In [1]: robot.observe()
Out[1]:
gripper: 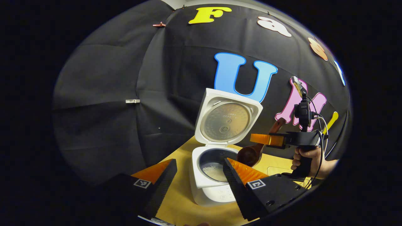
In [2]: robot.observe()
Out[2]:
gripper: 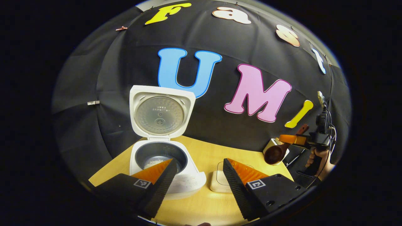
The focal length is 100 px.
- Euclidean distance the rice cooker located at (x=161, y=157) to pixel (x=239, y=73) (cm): 60.8
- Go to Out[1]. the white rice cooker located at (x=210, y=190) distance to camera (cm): 17.3
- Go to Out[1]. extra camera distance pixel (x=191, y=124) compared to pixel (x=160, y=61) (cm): 21.7
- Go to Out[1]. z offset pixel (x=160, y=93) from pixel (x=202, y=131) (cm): 27.6
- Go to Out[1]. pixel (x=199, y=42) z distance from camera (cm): 44.8
